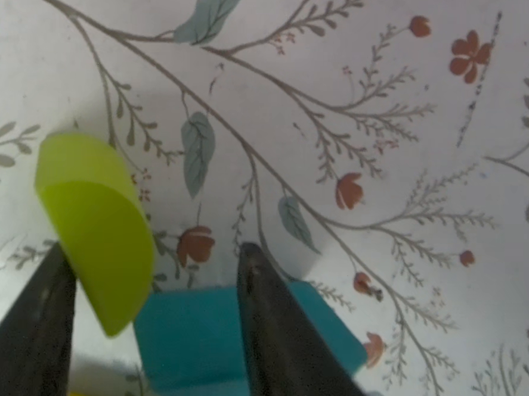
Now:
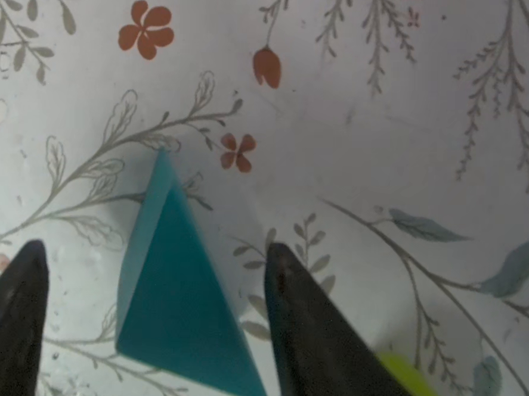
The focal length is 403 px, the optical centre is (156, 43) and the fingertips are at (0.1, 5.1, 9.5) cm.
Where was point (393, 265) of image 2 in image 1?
[60, 27]
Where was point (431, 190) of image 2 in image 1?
out of view
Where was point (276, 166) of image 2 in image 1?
out of view
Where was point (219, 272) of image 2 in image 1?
out of view
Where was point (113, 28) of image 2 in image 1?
out of view
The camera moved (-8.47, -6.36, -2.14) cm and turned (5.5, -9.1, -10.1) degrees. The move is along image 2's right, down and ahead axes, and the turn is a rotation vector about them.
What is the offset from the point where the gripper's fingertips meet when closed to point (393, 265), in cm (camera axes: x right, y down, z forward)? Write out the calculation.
In image 1: (60, 27)
Lens distortion: small
Without the rotation = (60, 27) rotated by (-5.5, 9.1, 10.1) degrees = (126, 55)
Shift in x = 126 - 393 = -267 px
Pixels from centre = 126 - 156 = -30 px
Depth = (focal length · move right - pixels from centre · move ahead) / shift = (403 · (-8.47) - (-30) · (-2.14)) / (-267) = (-3413.41 - 64.2) / (-267) = -3477.61 / (-267) = 13.0 cm
Right of the camera ≈ 7.7 cm
Down from the camera ≈ 6.7 cm
Offset = (right, down, depth) - fingertips = (7.7, 6.7, 13.0) - (0.1, 5.1, 9.5) = (7.6, 1.6, 3.5) cm
Between the fingers? no
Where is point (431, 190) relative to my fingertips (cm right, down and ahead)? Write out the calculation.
In image 1: out of view, so can't triangulate
Estimated depth ≈ 13.0 cm
Right of the camera ≈ 8.9 cm
Down from the camera ≈ 4.5 cm
Offset = (right, down, depth) - fingertips = (8.9, 4.5, 13.0) - (0.1, 5.1, 9.5) = (8.8, -0.6, 3.5) cm
Between the fingers? no
